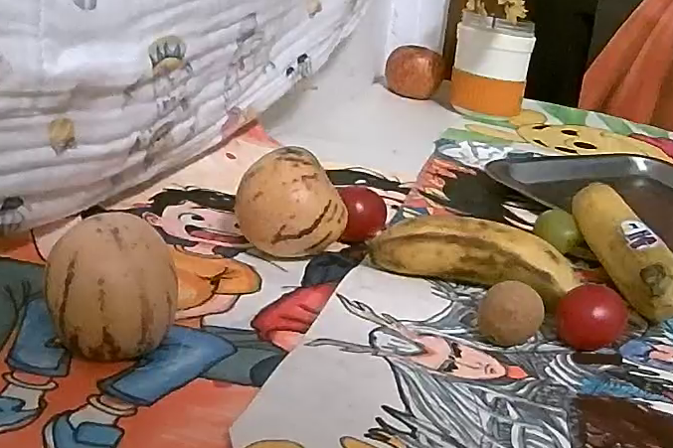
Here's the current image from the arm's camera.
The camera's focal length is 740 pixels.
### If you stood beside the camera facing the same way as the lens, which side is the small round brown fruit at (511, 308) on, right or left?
right

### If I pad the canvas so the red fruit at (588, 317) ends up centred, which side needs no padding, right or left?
left

